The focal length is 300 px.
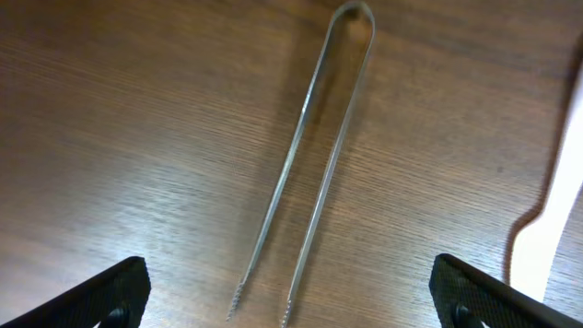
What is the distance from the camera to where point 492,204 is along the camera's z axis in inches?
6.89

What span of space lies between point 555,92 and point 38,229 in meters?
0.36

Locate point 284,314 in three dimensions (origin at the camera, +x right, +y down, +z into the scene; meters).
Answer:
(-0.006, 0.114, 0.225)

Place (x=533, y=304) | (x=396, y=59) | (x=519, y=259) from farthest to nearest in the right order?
(x=519, y=259) → (x=396, y=59) → (x=533, y=304)

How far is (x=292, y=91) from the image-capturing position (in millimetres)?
171

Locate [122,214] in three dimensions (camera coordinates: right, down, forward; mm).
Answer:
(-122, 36, 216)

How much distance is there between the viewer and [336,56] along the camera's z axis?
0.529 feet

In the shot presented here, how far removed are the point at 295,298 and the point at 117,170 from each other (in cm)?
15.5

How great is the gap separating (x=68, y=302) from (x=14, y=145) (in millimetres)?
212

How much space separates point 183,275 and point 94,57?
0.16m

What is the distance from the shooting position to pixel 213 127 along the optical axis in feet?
0.61

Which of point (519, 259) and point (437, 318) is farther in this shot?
point (437, 318)

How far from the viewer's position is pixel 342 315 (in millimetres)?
218

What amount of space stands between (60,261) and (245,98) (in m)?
0.21

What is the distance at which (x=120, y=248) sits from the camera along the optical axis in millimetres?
227

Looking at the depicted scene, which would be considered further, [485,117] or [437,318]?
[437,318]

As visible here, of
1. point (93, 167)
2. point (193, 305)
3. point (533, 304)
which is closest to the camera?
point (533, 304)

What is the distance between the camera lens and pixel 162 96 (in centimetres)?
18.3

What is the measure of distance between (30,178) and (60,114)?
6.1cm

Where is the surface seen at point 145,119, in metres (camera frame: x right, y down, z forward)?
(-0.092, -0.028, 0.189)

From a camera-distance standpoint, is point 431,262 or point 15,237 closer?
point 431,262

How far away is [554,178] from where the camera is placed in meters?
0.16

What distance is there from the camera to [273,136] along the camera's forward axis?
7.13 inches
